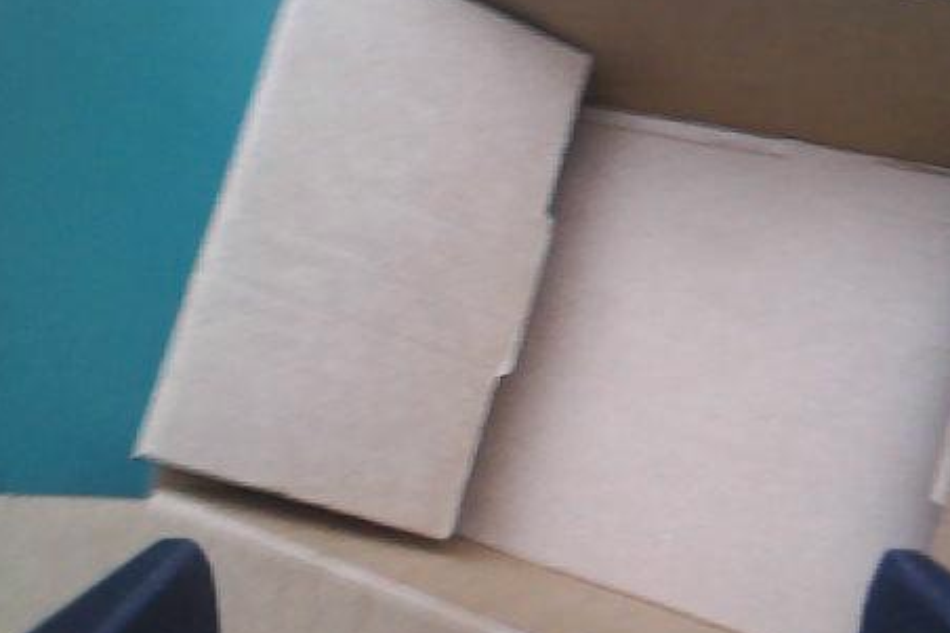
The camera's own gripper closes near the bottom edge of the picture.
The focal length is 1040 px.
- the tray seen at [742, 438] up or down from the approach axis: Down
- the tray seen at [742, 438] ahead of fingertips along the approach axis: 23.2 cm
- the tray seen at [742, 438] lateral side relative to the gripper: Right
